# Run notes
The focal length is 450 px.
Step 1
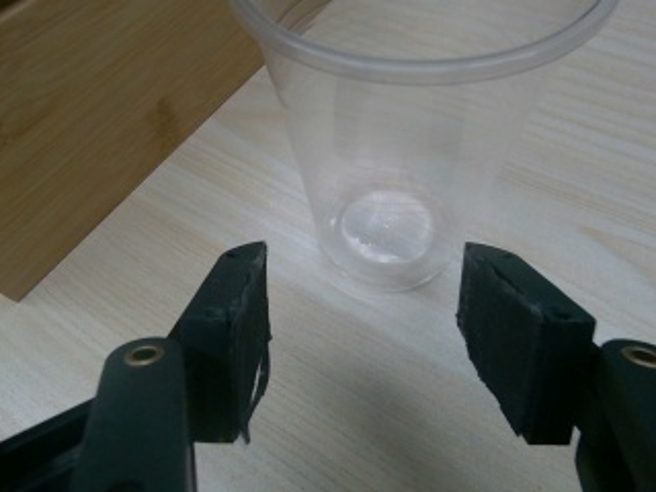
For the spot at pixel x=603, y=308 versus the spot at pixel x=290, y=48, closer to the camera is the spot at pixel x=290, y=48.
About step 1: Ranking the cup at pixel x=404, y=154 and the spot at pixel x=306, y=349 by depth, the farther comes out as the spot at pixel x=306, y=349.
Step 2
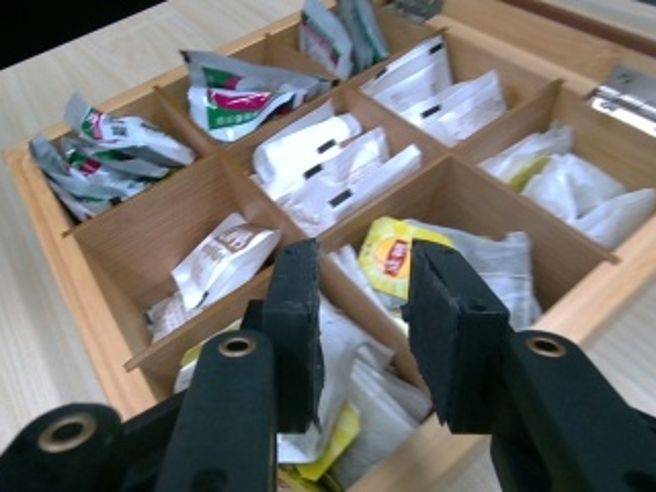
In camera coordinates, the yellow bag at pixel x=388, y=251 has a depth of 16.6 cm.
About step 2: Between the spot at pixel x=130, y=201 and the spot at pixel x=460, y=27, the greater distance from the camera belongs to the spot at pixel x=460, y=27.
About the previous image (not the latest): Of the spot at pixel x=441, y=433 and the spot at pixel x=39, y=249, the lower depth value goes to the spot at pixel x=441, y=433.
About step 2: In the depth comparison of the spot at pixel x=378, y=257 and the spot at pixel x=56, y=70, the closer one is the spot at pixel x=378, y=257.
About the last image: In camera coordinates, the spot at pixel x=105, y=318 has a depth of 14.8 cm.
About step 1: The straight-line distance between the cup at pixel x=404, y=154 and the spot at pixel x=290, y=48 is 2.8 cm.
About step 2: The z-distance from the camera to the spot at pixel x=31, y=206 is 18.8 cm.
